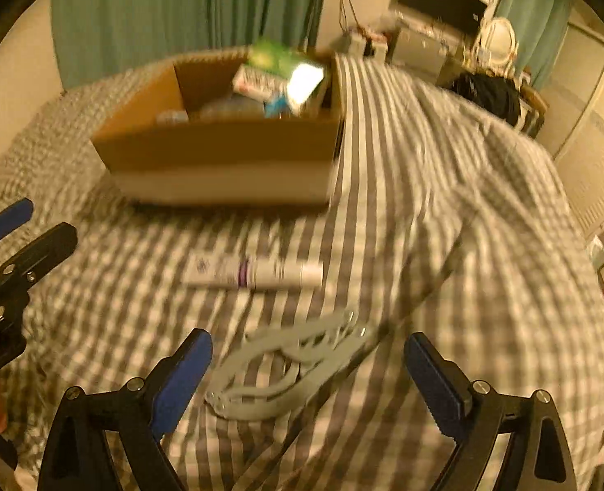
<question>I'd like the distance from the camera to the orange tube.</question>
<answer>No orange tube in this image.</answer>
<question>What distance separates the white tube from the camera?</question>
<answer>Approximately 19.2 centimeters.</answer>
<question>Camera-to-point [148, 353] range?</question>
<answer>Approximately 15.8 centimeters.</answer>
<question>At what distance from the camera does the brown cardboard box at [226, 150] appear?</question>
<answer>Approximately 17.2 centimeters.</answer>
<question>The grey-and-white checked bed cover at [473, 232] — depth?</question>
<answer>Approximately 18.6 centimeters.</answer>
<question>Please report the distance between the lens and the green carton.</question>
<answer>Approximately 21.2 centimeters.</answer>
